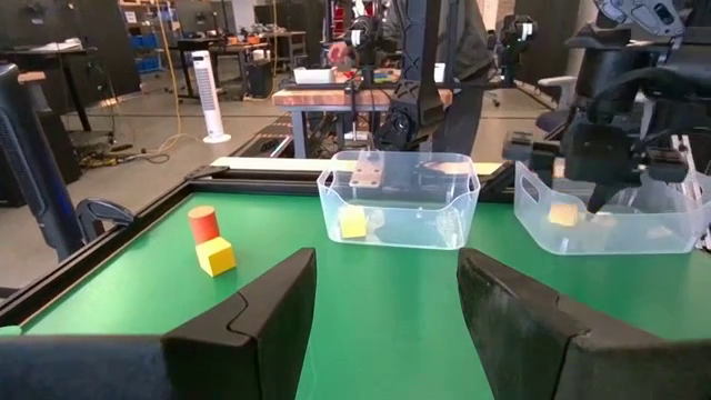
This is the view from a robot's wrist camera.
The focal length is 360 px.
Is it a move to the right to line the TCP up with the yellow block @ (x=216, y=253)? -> no
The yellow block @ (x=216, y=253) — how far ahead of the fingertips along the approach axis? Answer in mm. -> approximately 258mm
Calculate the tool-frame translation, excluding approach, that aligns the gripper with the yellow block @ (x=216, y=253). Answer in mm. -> left by 168mm and down by 133mm
